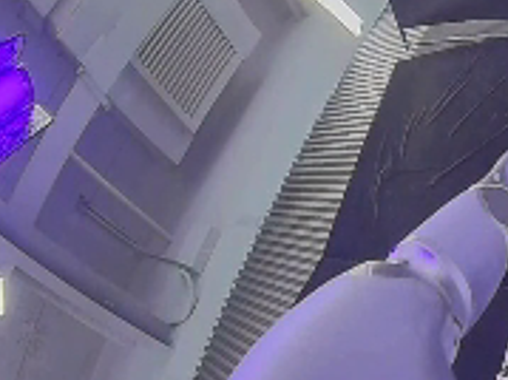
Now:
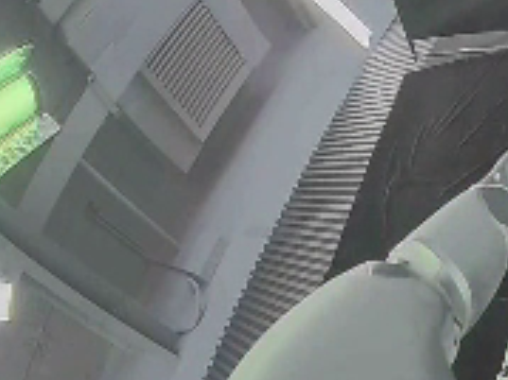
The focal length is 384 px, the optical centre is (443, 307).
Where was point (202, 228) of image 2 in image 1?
[194, 219]
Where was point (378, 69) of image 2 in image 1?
[370, 58]
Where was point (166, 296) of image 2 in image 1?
[158, 288]
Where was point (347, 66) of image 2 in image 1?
[339, 55]
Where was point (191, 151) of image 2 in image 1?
[182, 142]
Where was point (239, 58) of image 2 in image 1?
[230, 47]
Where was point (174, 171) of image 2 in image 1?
[165, 163]
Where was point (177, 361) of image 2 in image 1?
[170, 353]
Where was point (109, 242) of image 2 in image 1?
[101, 235]
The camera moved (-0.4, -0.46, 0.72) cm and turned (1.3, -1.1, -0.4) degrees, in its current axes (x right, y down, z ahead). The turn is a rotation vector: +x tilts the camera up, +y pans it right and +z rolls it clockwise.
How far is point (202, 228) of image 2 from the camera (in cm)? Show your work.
Same point in image 1: (194, 219)
Lens distortion: too large to triangulate
Depth by eye: about 159.4 cm
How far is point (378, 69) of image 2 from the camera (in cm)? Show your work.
Same point in image 1: (370, 58)
Lens distortion: too large to triangulate
Depth by eye: about 157.3 cm
